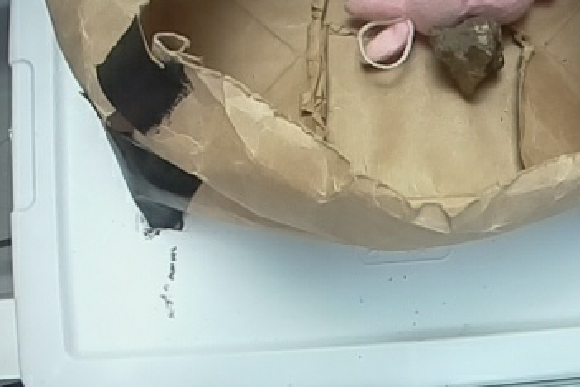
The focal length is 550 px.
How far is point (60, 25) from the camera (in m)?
0.190
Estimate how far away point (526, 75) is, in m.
0.281
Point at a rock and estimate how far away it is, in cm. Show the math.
Pixel: (466, 52)
Edges: (443, 69), (501, 40)
Size in the image = √((501 − 443)² + (69 − 40)²) = 65 px
Physical size ≈ 3.0 cm
Depth = focal length × physical size / size in the image = 550 × 3.0 / 65 = 25.4 cm
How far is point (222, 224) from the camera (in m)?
0.286
